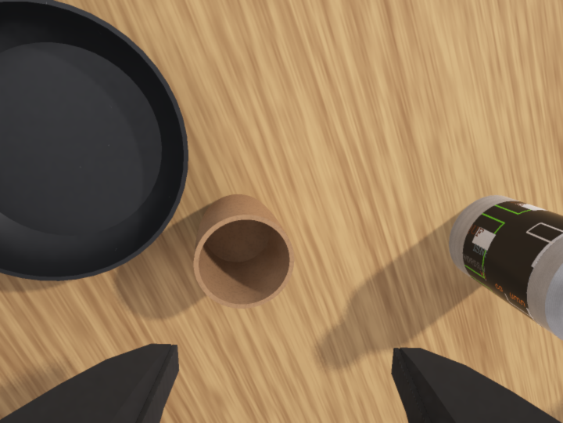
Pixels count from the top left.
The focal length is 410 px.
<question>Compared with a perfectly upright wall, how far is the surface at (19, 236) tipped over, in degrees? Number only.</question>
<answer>42</answer>
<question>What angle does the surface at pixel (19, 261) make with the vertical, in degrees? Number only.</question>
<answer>17</answer>
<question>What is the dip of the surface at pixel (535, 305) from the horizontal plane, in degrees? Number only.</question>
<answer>90</answer>
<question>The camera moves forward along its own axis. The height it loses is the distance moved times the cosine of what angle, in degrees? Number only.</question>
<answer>19</answer>
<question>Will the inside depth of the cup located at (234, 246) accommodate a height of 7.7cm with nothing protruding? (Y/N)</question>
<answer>N</answer>
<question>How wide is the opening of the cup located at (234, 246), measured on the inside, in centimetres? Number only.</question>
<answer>4.1</answer>
